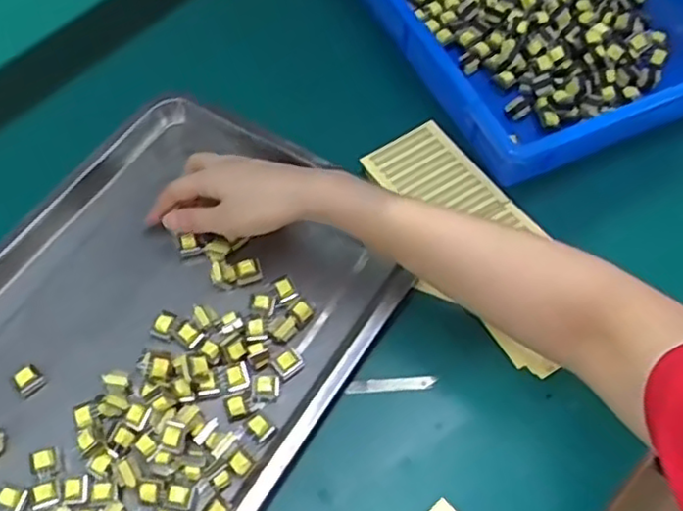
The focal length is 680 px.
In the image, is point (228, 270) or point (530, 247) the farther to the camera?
point (228, 270)

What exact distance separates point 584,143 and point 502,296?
22.4 centimetres

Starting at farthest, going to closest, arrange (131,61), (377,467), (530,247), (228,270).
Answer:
(131,61), (228,270), (377,467), (530,247)

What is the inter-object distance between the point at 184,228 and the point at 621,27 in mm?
420

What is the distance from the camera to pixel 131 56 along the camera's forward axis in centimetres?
104.7

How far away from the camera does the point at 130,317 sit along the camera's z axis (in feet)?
1.708

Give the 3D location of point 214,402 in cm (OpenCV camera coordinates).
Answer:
(-9.1, 10.5, 47.2)

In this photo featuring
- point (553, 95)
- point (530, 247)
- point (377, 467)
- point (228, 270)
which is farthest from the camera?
point (553, 95)

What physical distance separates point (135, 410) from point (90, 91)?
0.745m

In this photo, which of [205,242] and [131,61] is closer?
[205,242]

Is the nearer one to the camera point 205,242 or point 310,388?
point 310,388

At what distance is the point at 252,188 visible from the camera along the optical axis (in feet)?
1.576

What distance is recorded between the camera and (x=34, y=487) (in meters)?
0.434

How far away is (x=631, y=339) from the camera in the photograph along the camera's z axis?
387mm

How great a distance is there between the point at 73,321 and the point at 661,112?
1.705 ft

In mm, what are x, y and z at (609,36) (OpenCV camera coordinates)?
(229, -189, 615)

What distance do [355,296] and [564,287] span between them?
0.172 m

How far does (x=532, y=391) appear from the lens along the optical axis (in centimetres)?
49.7

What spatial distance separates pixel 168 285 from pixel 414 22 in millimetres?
309

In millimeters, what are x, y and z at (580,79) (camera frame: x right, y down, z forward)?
(199, -148, 596)

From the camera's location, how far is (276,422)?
47.2cm

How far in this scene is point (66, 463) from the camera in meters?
0.455

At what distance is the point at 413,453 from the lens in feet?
1.545
